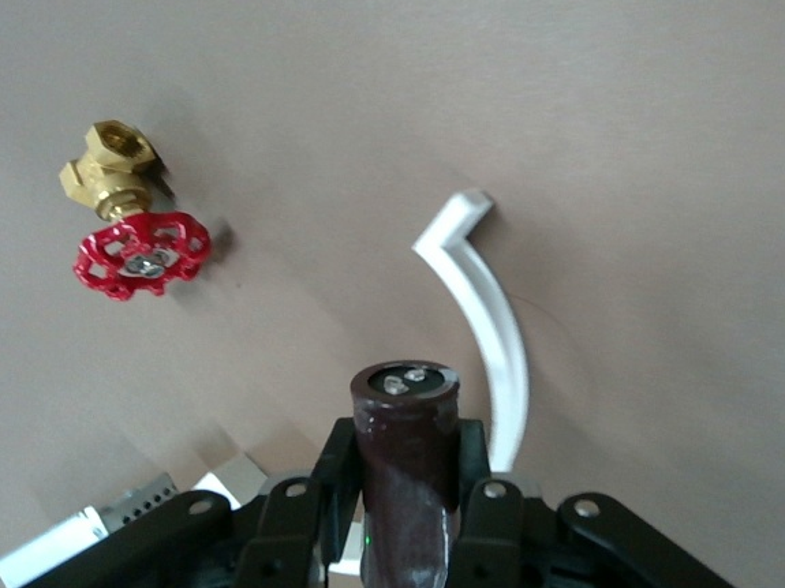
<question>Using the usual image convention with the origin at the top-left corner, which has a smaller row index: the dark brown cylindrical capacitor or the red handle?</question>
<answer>the red handle</answer>
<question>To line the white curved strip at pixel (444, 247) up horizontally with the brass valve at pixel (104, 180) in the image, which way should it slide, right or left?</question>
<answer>left</answer>
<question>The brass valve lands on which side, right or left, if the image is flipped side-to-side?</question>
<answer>right</answer>
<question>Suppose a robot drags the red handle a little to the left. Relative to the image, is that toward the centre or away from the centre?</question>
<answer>away from the centre</answer>
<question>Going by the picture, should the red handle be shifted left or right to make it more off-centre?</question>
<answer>left</answer>
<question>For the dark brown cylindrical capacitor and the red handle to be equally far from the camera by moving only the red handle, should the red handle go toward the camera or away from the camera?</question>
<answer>toward the camera</answer>
